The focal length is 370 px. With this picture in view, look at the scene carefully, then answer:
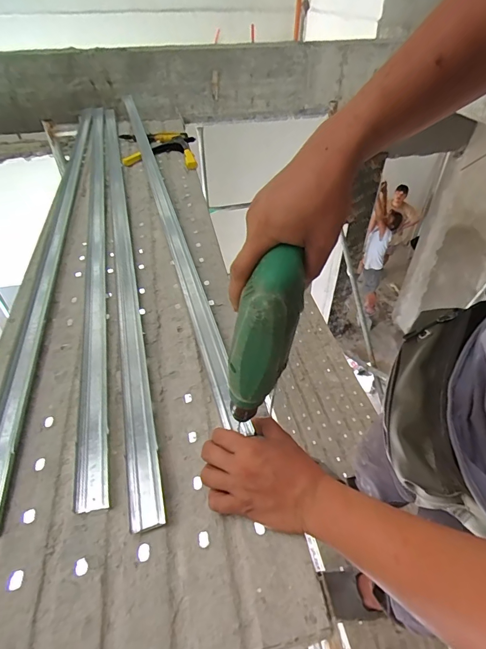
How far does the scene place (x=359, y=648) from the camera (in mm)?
923

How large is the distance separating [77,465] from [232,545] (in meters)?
0.208

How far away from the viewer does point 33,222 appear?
1.850 metres

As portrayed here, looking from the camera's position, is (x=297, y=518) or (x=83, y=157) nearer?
(x=297, y=518)

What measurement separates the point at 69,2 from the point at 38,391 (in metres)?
2.605

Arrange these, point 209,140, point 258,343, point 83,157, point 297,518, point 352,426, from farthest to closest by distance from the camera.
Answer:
point 209,140, point 352,426, point 83,157, point 297,518, point 258,343

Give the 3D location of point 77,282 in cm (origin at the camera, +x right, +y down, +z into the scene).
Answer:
(-32.2, -8.1, 71.6)

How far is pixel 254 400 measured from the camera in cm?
38.7

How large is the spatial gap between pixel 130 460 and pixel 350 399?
1.178 m

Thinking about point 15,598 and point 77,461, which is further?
point 77,461

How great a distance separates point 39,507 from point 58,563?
2.74 inches

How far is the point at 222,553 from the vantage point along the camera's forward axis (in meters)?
0.379

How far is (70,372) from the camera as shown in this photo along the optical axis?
1.835 ft

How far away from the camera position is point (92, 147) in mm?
1206

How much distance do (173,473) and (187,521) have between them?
5.9 cm

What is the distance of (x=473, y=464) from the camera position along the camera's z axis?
0.347 meters

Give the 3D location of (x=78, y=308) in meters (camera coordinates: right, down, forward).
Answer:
(-0.295, -0.029, 0.663)

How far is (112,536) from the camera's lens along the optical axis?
1.287ft

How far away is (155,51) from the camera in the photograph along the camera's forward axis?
5.218 ft

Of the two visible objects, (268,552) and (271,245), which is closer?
(271,245)

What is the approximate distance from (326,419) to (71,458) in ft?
3.647

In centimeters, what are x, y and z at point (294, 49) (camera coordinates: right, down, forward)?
(25.0, -133.9, 179.8)

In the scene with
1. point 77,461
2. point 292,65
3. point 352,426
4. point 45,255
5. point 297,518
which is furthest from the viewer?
point 292,65
